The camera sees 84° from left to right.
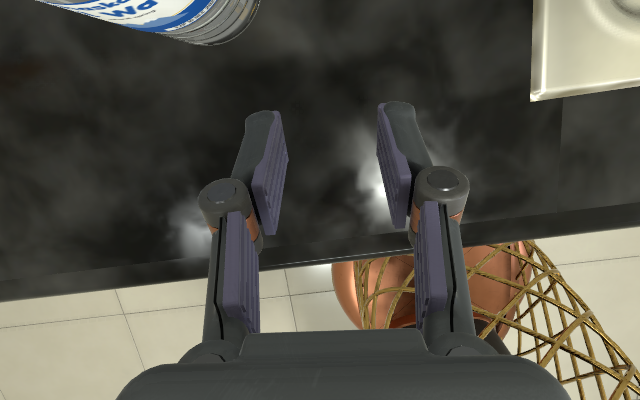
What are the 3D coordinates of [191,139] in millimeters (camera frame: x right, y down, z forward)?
(-77, -36, 211)

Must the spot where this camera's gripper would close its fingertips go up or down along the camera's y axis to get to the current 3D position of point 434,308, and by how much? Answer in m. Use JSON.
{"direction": "down", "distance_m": 0.042}

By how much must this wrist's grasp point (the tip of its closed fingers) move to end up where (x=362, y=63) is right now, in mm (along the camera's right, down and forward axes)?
(19, -58, 60)

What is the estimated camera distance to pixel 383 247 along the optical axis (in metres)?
0.23

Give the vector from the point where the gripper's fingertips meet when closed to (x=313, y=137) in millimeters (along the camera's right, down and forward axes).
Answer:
(-8, -19, 74)

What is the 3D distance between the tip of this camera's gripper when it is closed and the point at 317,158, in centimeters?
7.8

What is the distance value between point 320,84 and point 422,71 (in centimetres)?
5.7

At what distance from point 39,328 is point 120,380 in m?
0.35

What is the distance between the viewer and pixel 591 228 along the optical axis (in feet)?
0.73

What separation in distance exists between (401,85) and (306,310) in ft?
3.73

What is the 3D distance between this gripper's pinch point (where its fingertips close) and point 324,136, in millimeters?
76

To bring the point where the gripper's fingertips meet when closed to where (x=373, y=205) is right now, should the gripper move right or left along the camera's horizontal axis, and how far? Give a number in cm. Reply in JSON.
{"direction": "right", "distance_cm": 2.9}

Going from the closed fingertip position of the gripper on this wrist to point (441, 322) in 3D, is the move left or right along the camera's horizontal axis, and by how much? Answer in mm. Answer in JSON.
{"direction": "right", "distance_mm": 23}

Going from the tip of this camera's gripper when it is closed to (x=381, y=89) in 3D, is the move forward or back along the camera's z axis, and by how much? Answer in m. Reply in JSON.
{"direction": "forward", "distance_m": 0.064}

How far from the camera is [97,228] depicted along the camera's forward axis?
0.758 ft

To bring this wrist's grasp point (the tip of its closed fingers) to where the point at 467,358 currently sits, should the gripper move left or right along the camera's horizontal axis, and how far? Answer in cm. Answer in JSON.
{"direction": "right", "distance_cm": 1.9}

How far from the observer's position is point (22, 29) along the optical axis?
0.20 meters

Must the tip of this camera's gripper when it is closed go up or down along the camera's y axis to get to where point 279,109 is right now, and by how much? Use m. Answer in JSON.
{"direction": "up", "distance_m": 0.035}

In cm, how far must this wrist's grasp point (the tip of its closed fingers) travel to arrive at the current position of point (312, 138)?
7.7

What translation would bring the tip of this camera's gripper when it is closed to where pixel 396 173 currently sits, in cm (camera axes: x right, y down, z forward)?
(1.9, 1.0, -2.7)
